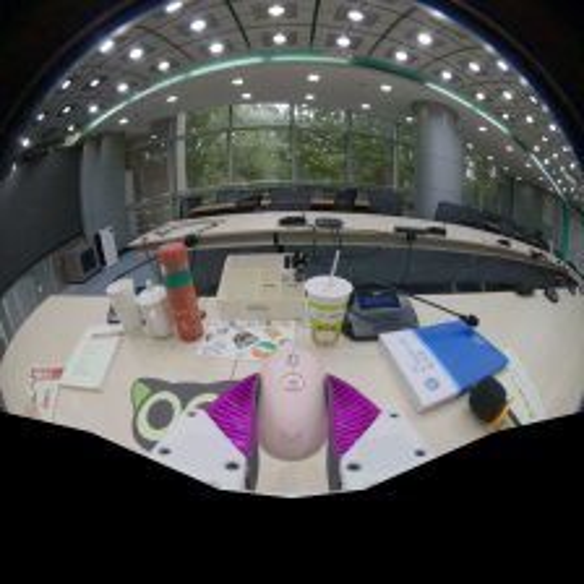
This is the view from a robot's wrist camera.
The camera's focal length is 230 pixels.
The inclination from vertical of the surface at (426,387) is 87 deg.
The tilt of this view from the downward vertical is 62 deg.
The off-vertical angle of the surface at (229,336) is 88 deg.
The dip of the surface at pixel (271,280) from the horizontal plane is 27 deg.
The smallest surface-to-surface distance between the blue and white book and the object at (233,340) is 18.6cm.
